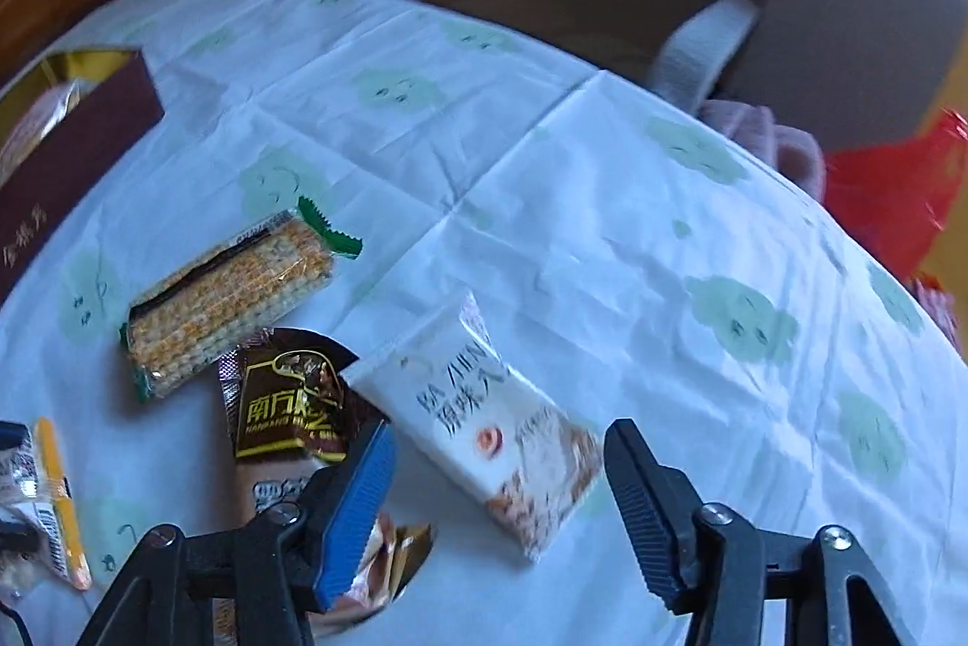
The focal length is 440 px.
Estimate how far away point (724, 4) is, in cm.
50.7
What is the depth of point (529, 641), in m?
0.118
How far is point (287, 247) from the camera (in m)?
0.156
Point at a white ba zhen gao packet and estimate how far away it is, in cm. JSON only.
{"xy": [493, 433], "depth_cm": 13.3}
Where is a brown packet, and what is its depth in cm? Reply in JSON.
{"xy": [294, 417], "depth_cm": 11.9}
